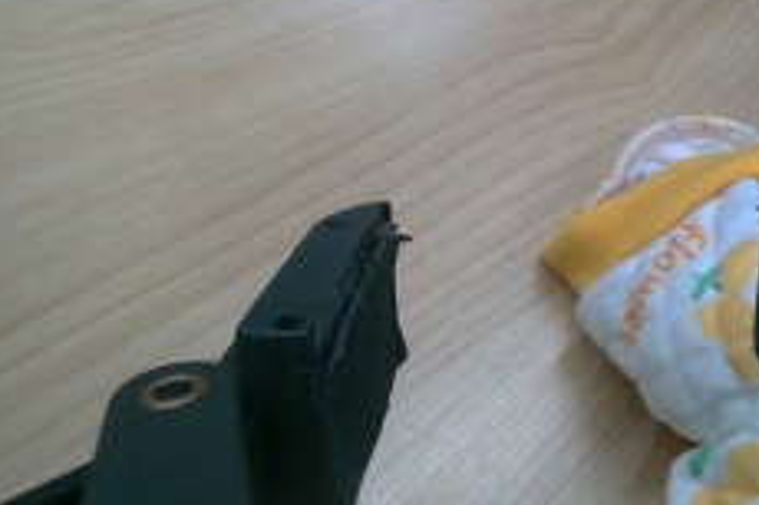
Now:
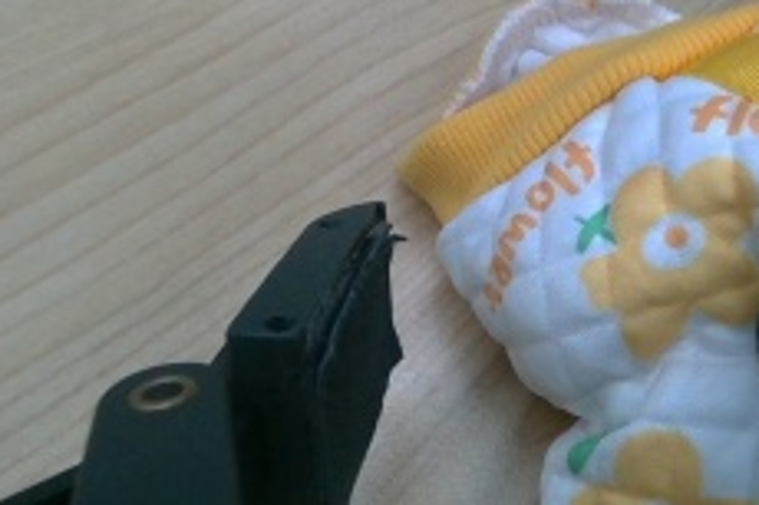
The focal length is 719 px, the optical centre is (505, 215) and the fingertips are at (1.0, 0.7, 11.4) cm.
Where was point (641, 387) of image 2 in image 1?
[747, 401]
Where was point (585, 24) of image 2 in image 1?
[698, 143]
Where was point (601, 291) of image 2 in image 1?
[711, 327]
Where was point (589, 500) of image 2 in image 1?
[708, 496]
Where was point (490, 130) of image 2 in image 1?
[621, 217]
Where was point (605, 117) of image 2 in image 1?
[716, 205]
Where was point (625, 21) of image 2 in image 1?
[730, 142]
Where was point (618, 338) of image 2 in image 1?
[726, 362]
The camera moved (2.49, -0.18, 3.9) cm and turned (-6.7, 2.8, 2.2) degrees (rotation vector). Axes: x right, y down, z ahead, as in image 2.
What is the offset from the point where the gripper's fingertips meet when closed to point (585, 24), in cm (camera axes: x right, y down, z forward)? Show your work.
In image 1: (698, 143)
Lens distortion: small
Corrected for the turn = (698, 143) rotated by (6.7, -2.8, -2.2) degrees = (660, 51)
Shift in x = 660 − 585 = 75 px
Pixels from centre = 660 − 505 = 155 px
Depth = (focal length × move right − pixels from centre × move ahead) / shift = (719 × 2.49 − 155 × 3.9) / 75 = (1790.31 − 604.5) / 75 = 1185.81 / 75 = 15.8 cm
Right of the camera = (x − centre x) × depth / focal length = (585 − 505) × 15.8 / 719 = 1.8 cm
Down from the camera = (y − centre y) × depth / focal length = (24 − 215) × 15.8 / 719 = -4.2 cm
From the fingertips = (right, down, depth) − fingertips = (1.8, -4.2, 15.8) − (1.0, 0.7, 11.4) = (0.8, -4.9, 4.4) cm
Between the fingers? no
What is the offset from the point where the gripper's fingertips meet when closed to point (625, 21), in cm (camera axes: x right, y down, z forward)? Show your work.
In image 1: (730, 142)
Lens distortion: small
Corrected for the turn = (730, 142) rotated by (6.7, -2.8, -2.2) degrees = (691, 49)
Shift in x = 691 − 625 = 66 px
Pixels from centre = 691 − 505 = 186 px
Depth = (focal length × move right − pixels from centre × move ahead) / shift = (719 × 2.49 − 186 × 3.9) / 66 = (1790.31 − 725.4) / 66 = 1064.91 / 66 = 16.1 cm
Right of the camera = (x − centre x) × depth / focal length = (625 − 505) × 16.1 / 719 = 2.7 cm
Down from the camera = (y − centre y) × depth / focal length = (21 − 215) × 16.1 / 719 = -4.3 cm
From the fingertips = (right, down, depth) − fingertips = (2.7, -4.3, 16.1) − (1.0, 0.7, 11.4) = (1.7, -5.0, 4.7) cm
Between the fingers? no
